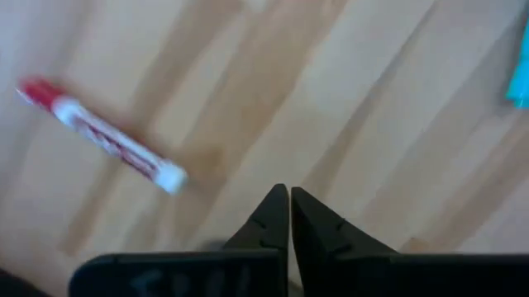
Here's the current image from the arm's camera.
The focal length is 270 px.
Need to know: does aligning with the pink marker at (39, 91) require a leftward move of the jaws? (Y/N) Y
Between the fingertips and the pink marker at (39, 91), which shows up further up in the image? the pink marker at (39, 91)
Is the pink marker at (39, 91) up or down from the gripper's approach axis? up
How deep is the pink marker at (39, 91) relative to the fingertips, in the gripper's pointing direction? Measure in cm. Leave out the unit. 7.5
